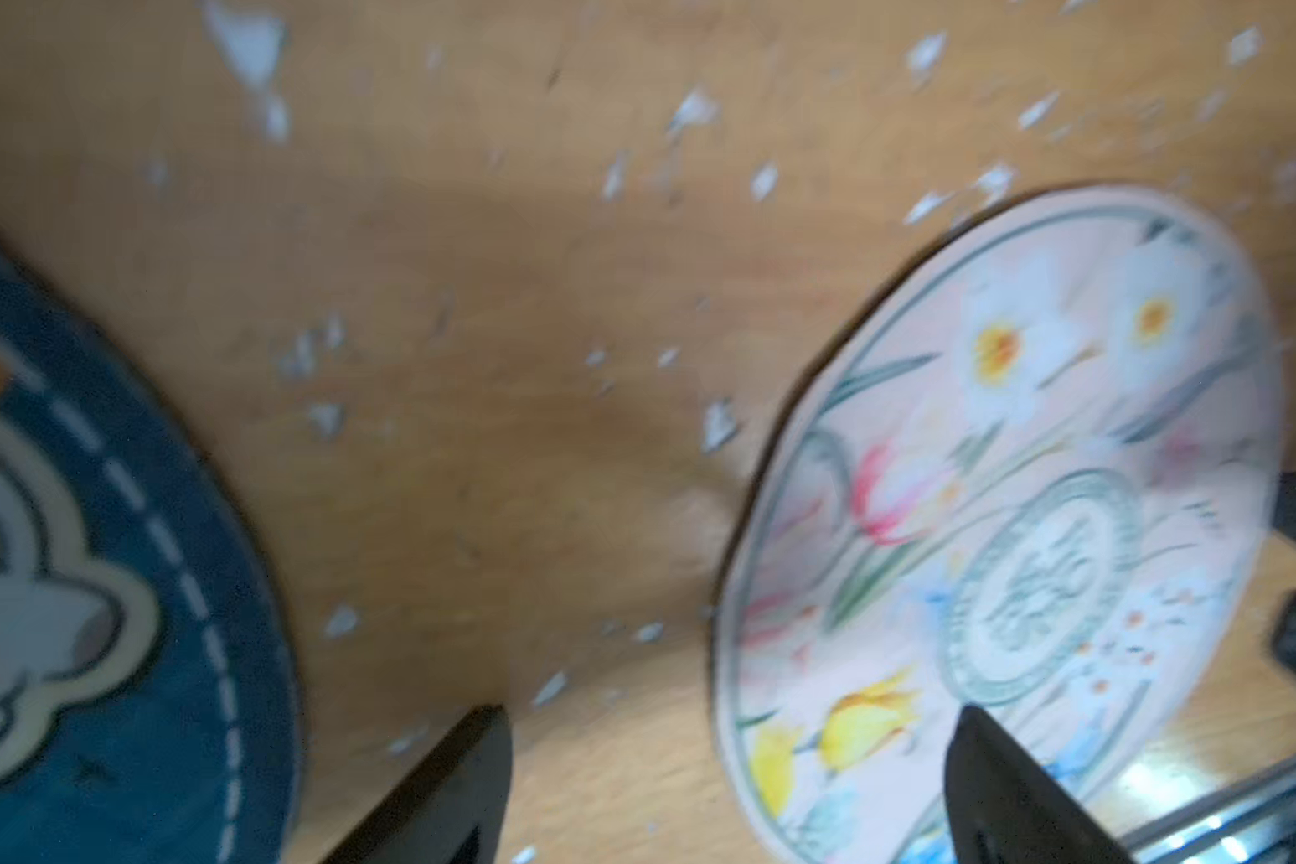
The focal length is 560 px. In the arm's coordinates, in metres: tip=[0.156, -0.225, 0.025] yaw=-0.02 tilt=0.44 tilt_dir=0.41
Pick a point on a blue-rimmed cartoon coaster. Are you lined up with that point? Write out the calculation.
Blue-rimmed cartoon coaster: pixel (95, 706)
Going straight down, the gripper lands at: (672, 669)
Gap right in the image ≈ -0.080 m
Gap up in the image ≈ 0.019 m (measured parallel to the ground, though from here the point appears below the landing spot)
Image right, in the arm's axes = (cos(yaw), sin(yaw)) = (cos(-0.02), sin(-0.02)) = (1.000, -0.020)
Image up, in the arm's axes = (-sin(yaw), cos(yaw)) = (0.020, 1.000)
Move = gap right × image right + gap up × image up = -0.080 × (1.000, -0.020) + 0.019 × (0.020, 1.000) = (-0.080, 0.021) m
Target = tip + move = (0.156, -0.225) + (-0.080, 0.021) = (0.076, -0.204) m
Distance to move = √((-0.080)² + 0.021²) = 0.083 m
Lined up (within 0.02 m)? 0.083 ≥ 0.02, so no
